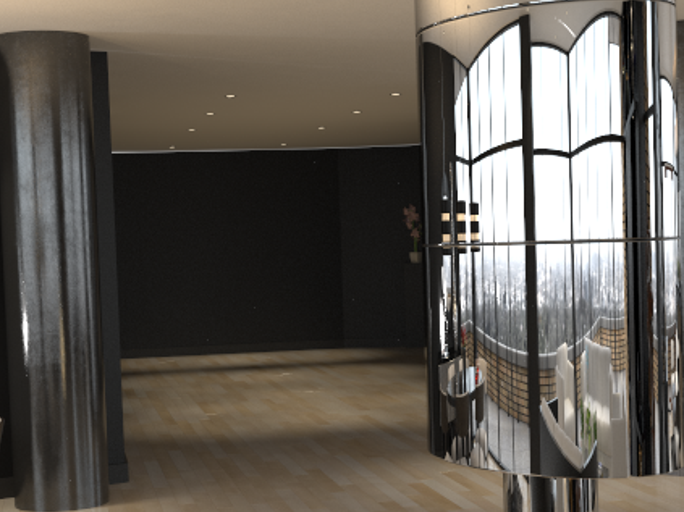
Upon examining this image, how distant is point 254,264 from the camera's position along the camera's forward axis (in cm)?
1931

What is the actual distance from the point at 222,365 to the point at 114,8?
1030cm

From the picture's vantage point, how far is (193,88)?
11.3 metres

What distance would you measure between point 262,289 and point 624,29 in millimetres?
15929

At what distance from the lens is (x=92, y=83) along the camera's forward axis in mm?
8974

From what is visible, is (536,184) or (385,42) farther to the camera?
(385,42)

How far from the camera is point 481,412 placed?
12.2 feet

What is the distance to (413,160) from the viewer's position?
765 inches

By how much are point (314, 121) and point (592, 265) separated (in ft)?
38.1

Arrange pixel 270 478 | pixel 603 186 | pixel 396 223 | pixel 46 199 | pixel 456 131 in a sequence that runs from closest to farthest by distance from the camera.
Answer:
pixel 603 186
pixel 456 131
pixel 46 199
pixel 270 478
pixel 396 223

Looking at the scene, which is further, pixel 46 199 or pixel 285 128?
pixel 285 128

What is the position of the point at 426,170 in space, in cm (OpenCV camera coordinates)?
(23, -24, 398)

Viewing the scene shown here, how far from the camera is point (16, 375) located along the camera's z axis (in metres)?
8.17

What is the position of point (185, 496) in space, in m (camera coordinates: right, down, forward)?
(-0.94, 1.44, 8.47)

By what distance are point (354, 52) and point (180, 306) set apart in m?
10.1

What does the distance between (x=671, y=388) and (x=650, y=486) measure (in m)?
4.90

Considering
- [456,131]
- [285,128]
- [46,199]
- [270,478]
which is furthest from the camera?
[285,128]

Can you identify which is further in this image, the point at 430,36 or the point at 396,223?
the point at 396,223

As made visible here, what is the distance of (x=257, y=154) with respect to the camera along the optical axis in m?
19.3

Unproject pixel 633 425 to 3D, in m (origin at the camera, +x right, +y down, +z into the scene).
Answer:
(0.72, 0.42, 3.54)

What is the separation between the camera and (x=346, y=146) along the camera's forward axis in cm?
1918

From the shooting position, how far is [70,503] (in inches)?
320

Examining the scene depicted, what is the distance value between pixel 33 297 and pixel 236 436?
10.7 feet
